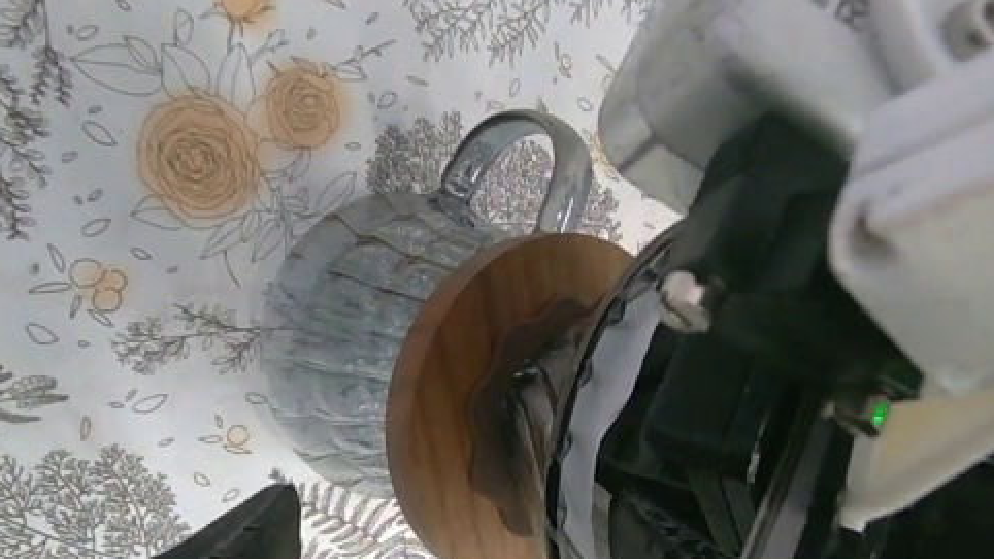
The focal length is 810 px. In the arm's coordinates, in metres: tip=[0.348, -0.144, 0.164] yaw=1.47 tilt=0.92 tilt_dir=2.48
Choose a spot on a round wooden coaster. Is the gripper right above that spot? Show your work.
Round wooden coaster: at (506, 287)
Spot straight below the gripper: (199, 406)
Offset right in the image ≈ 0.043 m
Offset up in the image ≈ 0.041 m
Image right, in the arm's axes = (cos(yaw), sin(yaw)) = (cos(1.47), sin(1.47)) = (0.101, 0.995)
Image up, in the arm's axes = (-sin(yaw), cos(yaw)) = (-0.995, 0.101)
Move = offset right × image right + offset up × image up = 0.043 × (0.101, 0.995) + 0.041 × (-0.995, 0.101) = (-0.036, 0.047) m
New position = tip + move = (0.348, -0.144) + (-0.036, 0.047) = (0.312, -0.097) m
Length of the move = √((-0.036)² + 0.047²) = 0.059 m
Lined up (within 0.02 m)? 0.059 ≥ 0.02, so no
